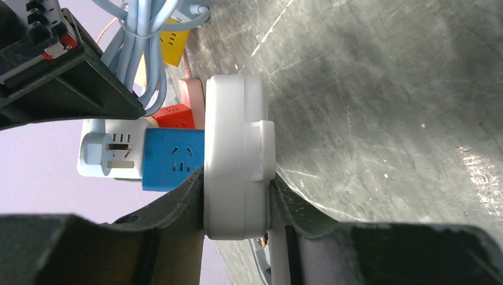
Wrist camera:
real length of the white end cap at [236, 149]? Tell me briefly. close to 76 mm
